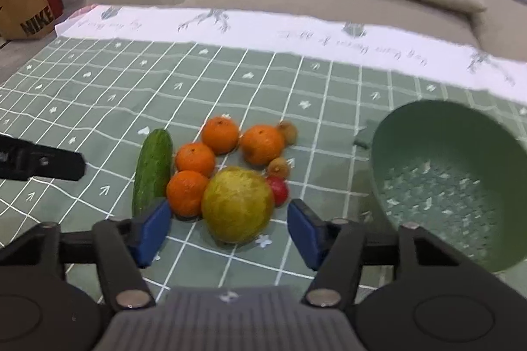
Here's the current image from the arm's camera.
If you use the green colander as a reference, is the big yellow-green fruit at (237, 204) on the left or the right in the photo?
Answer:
left
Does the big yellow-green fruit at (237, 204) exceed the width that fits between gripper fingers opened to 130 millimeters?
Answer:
no
